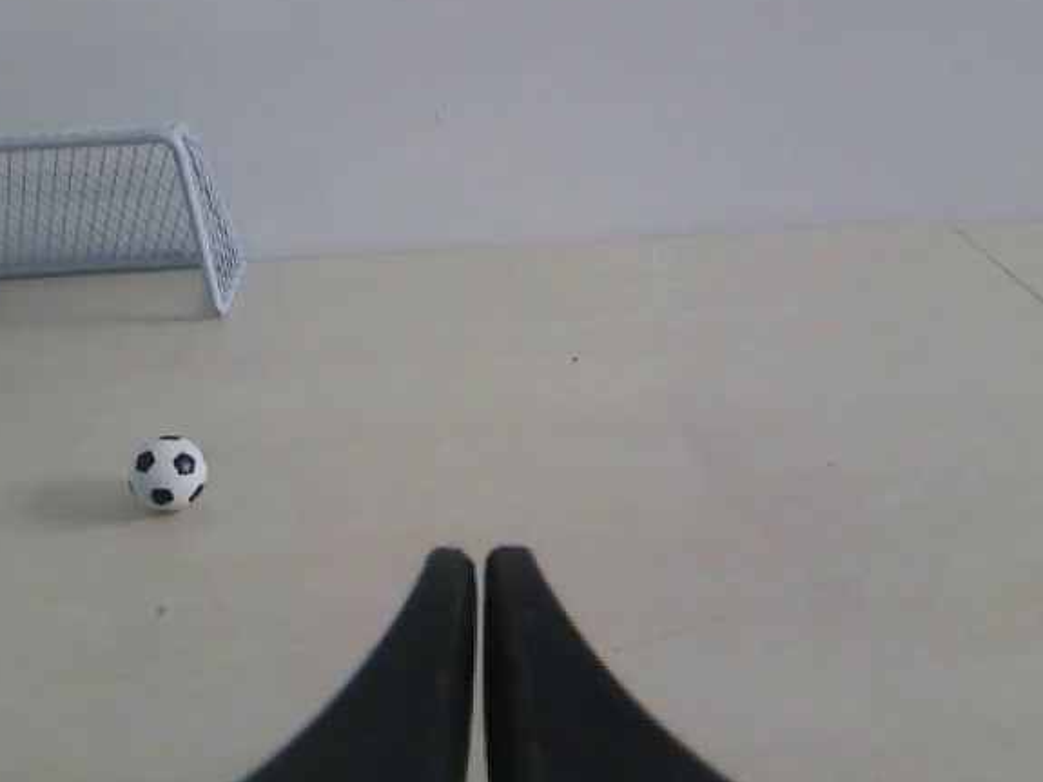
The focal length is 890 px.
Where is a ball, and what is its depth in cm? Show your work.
Position in the image: (169, 467)
Edge pixels: (168, 436), (168, 512)
Span in the image = 512 − 436 = 76 px
Actual span ≈ 3.6 cm
Depth = focal length × actual span / span in the image = 890 × 3.6 / 76 = 42.2 cm
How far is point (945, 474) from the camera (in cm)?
43.5
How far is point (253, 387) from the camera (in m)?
0.535
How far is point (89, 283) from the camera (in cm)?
67.2
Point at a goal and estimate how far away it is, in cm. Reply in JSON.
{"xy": [91, 200], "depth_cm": 65.1}
